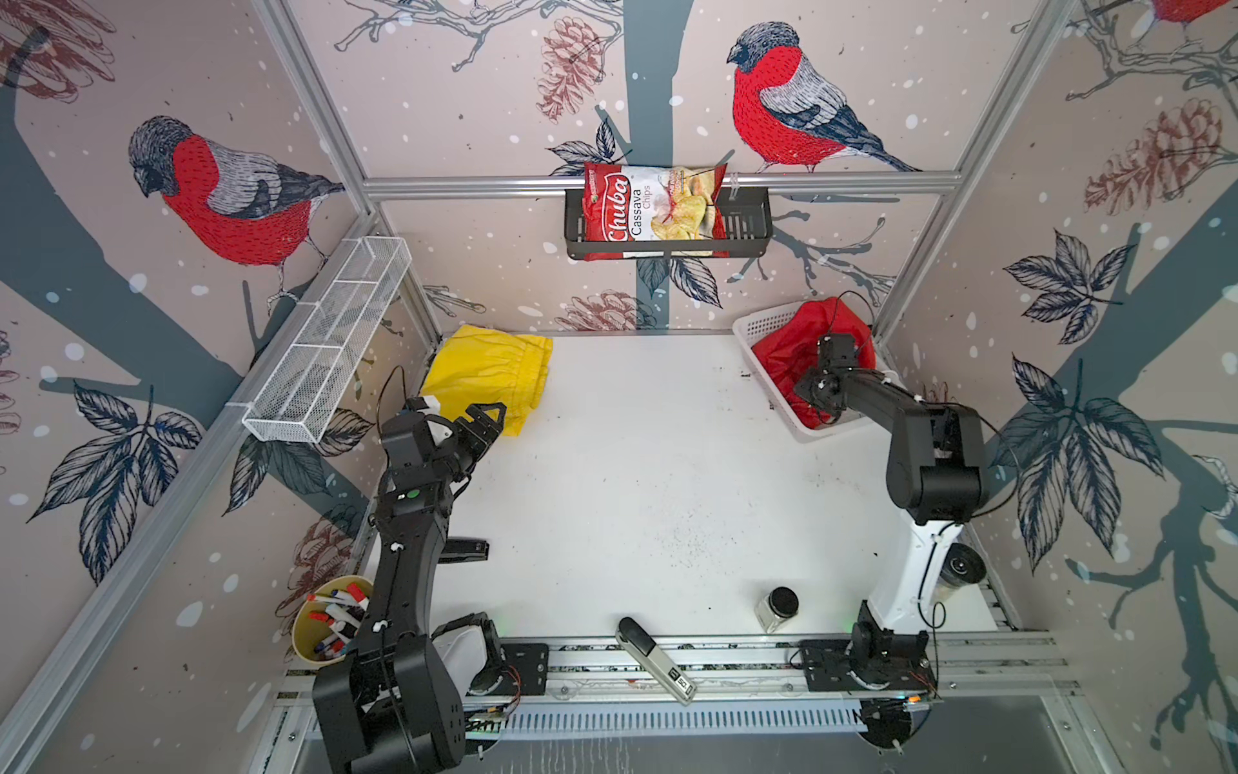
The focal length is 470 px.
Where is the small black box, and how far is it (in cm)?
(476, 549), 84.1 cm
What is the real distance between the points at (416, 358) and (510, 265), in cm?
37.0
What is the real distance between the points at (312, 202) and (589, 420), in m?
0.676
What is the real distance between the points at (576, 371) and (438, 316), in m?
0.419
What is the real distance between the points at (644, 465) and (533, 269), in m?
0.550
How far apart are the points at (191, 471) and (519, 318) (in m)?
0.770
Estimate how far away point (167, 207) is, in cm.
58.6
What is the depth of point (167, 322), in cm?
58.5
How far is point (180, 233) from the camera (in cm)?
60.3
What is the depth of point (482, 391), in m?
1.087
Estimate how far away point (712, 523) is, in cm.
90.8
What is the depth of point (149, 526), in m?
0.529
